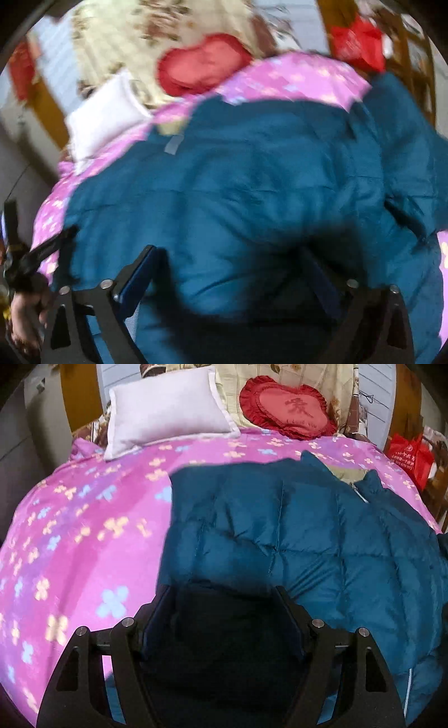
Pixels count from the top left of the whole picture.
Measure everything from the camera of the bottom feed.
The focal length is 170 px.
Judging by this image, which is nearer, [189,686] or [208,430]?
[189,686]

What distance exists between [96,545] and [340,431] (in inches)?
37.93

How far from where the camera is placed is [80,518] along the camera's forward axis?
214mm

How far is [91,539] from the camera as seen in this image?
184 mm

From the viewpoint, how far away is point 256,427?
1.838 feet

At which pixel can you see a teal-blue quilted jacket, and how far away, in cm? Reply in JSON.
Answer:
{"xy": [294, 537], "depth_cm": 13.8}

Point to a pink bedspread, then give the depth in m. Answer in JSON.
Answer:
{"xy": [84, 532], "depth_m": 0.193}

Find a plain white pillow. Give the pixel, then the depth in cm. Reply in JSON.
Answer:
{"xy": [165, 411], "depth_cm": 37.6}

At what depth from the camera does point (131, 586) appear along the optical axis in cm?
14.6

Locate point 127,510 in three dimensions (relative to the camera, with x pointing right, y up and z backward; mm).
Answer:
(-134, 54, -217)

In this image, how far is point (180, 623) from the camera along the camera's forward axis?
0.099 meters

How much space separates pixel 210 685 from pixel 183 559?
0.297 ft

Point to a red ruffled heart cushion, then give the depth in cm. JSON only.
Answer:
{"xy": [289, 411], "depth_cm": 50.0}

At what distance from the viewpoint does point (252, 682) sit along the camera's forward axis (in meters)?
0.072

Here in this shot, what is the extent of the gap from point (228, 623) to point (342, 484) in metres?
0.250

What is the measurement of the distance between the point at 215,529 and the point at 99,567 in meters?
0.139

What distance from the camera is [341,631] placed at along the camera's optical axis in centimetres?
6.3

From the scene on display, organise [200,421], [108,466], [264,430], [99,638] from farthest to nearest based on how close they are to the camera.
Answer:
1. [264,430]
2. [200,421]
3. [108,466]
4. [99,638]

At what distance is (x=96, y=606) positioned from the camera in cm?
13.1

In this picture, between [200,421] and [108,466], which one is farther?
[200,421]

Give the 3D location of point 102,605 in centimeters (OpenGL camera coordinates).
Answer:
(-11.6, -5.7, -13.2)
